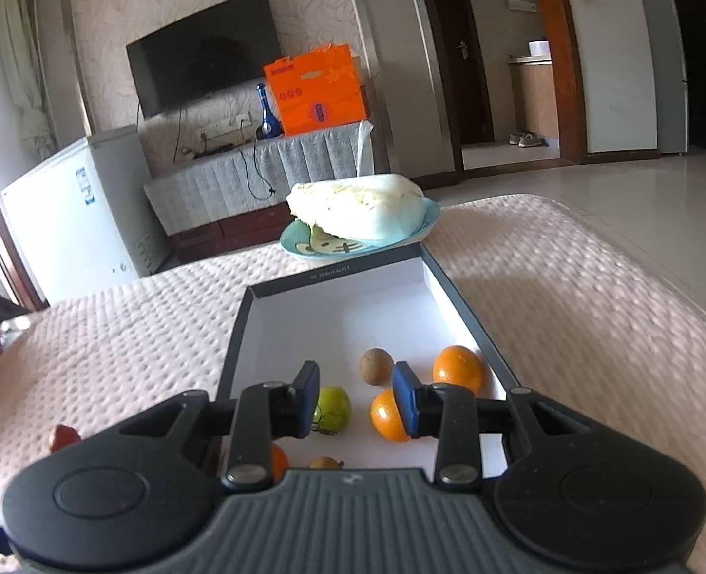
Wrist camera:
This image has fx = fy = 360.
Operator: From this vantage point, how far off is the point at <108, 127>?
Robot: 1.8 m
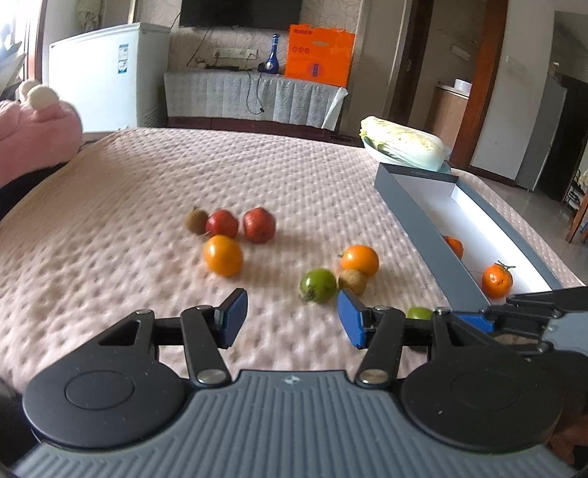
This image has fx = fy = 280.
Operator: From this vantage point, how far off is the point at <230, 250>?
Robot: 0.2 m
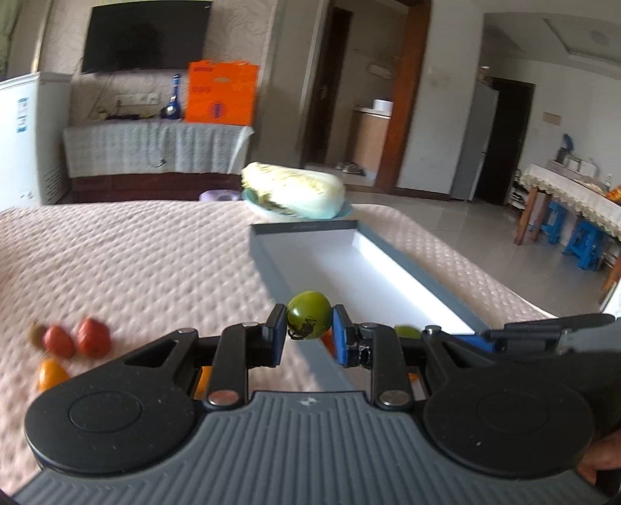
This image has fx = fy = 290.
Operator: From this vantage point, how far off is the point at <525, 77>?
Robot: 2.9 m
